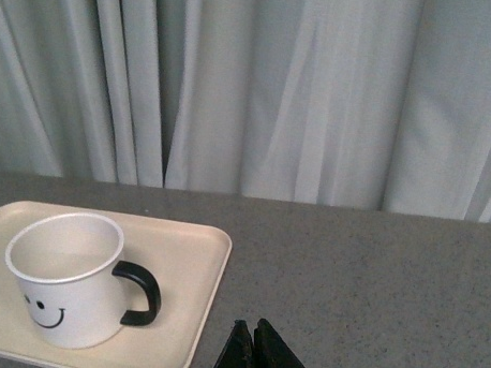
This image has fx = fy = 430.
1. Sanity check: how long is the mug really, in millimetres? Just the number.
117
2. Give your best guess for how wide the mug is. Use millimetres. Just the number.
82
